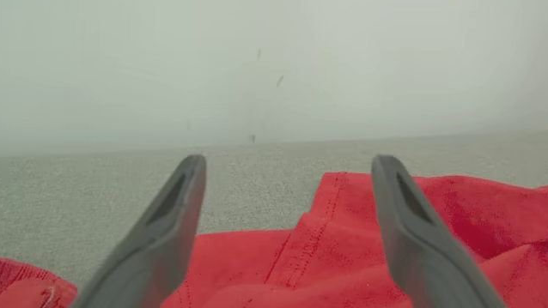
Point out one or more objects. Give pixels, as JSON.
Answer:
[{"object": "red hem", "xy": [284, 290]}]

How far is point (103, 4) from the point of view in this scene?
0.441 meters

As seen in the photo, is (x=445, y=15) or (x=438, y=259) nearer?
(x=438, y=259)

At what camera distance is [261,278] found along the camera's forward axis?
10.06 inches

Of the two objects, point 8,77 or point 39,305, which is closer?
point 39,305

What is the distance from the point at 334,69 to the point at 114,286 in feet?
1.718

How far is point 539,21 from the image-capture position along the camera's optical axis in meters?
0.615

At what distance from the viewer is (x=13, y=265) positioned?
8.81 inches

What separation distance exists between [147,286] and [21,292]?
15.2 cm

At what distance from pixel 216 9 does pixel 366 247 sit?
33.3 centimetres

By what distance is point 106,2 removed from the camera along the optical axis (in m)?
0.441

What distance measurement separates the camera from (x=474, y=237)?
0.266m

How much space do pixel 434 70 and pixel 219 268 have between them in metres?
0.484

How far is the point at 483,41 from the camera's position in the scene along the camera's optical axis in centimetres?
60.5

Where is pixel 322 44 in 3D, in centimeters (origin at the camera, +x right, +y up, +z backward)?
(6.1, 14.4, -53.8)

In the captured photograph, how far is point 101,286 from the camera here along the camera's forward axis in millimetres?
72

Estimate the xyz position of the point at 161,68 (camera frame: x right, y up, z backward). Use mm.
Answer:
(-136, 104, -500)

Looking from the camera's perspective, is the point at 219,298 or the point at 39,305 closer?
the point at 39,305
